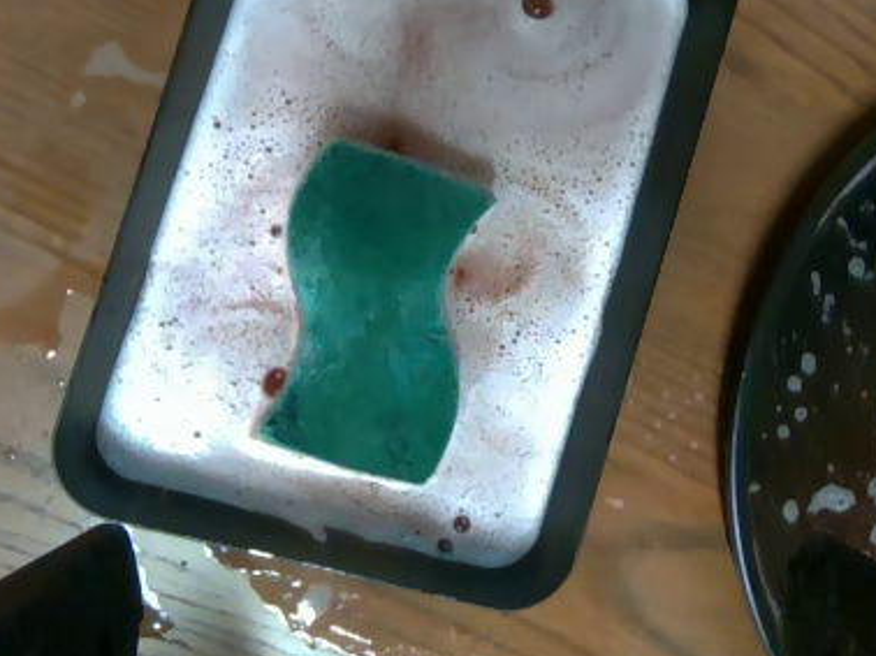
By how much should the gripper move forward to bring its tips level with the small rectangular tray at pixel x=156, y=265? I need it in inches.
approximately 7.2in
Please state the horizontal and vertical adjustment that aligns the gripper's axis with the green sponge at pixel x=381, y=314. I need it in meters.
left 0.029m, down 0.054m
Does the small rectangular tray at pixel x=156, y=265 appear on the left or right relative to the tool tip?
left
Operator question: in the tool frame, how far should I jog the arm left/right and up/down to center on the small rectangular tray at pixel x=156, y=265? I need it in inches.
left 4.4in, down 1.5in
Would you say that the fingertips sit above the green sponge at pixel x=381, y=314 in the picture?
no
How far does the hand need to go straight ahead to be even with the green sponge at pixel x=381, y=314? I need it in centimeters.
approximately 17.6cm
